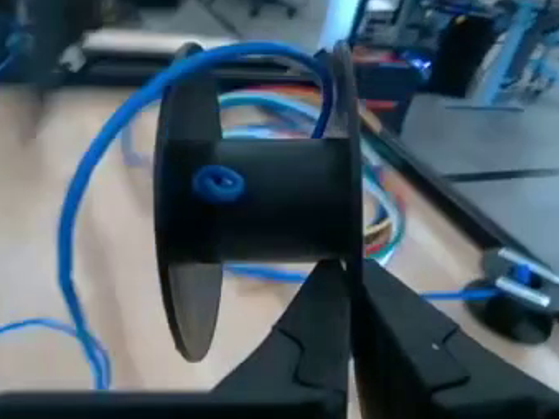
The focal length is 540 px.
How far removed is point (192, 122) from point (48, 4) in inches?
4.40

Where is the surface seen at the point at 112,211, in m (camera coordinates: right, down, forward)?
(-0.124, 0.001, 0.400)

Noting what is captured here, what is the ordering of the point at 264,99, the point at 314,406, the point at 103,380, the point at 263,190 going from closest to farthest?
the point at 314,406, the point at 263,190, the point at 103,380, the point at 264,99

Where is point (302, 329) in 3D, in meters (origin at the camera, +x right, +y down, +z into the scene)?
(0.003, 0.016, 0.072)

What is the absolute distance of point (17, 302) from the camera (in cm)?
31.3

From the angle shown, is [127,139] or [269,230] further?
[127,139]

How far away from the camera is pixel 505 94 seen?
3.388 meters

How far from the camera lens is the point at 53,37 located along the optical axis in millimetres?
208

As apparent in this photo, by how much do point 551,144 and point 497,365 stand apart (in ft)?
10.769

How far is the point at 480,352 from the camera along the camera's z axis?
0.066 metres

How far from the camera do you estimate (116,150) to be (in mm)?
470

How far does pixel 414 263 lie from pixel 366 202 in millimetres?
82

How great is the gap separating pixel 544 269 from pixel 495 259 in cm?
4.1

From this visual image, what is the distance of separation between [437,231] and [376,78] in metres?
1.870

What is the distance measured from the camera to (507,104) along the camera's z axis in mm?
3347

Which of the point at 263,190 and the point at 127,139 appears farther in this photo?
the point at 127,139

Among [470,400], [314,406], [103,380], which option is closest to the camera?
[314,406]

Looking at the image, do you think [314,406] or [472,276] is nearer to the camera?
[314,406]

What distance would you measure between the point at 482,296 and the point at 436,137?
2.448 m

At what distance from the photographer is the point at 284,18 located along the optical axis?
3753 mm

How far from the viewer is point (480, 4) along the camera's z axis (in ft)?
10.080

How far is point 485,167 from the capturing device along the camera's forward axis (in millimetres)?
2496

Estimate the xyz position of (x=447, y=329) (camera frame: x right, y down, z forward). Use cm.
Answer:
(2.3, 1.6, 7.2)
